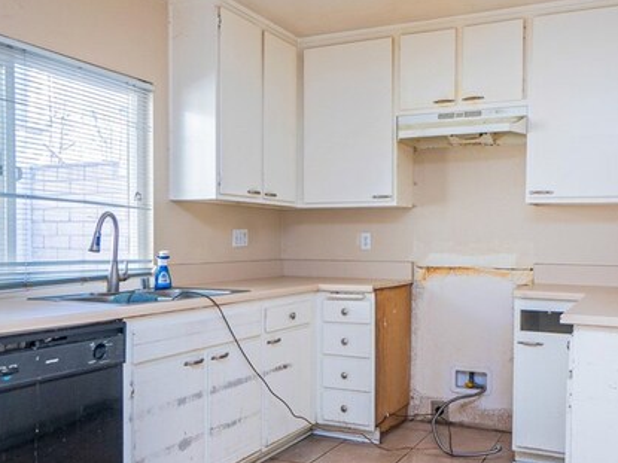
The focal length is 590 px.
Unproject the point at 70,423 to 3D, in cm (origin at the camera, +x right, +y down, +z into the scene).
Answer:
(-76, 62, 195)

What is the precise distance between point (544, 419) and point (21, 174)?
2543mm

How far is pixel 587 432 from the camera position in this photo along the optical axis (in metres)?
1.85

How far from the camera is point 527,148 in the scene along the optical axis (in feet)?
9.85

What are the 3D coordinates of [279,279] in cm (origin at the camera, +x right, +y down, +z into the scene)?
(-18, 30, 376)

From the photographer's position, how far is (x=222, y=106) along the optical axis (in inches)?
121

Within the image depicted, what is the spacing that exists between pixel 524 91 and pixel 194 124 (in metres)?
1.70

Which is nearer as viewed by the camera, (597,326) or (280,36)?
(597,326)

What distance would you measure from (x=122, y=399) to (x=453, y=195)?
2.24m

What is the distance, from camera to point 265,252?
3.94 metres

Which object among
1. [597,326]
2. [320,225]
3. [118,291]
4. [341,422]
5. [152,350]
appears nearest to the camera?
[597,326]

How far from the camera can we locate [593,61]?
2854 millimetres

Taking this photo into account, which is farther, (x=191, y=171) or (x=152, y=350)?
(x=191, y=171)

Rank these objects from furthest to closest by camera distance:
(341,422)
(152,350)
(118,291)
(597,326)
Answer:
(341,422) → (118,291) → (152,350) → (597,326)

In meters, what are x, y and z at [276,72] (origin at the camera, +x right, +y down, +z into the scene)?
(-0.18, -0.92, 3.50)

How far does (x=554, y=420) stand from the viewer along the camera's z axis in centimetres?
272

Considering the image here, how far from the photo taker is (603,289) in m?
2.90

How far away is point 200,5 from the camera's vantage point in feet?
10.1

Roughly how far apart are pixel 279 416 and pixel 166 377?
2.82ft

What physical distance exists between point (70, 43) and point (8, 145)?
537mm

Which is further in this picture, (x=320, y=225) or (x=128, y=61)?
(x=320, y=225)

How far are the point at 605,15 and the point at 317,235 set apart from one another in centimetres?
212

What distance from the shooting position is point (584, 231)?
3.16 meters
